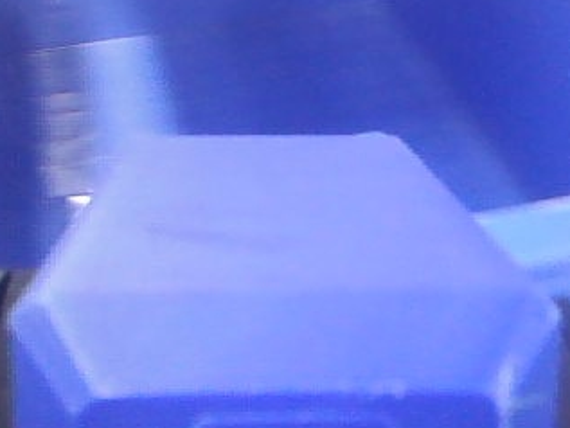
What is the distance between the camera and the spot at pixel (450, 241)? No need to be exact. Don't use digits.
Nine centimetres
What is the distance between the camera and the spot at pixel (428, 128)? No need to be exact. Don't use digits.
Sixty centimetres
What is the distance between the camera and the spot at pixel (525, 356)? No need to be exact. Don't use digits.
Seven centimetres
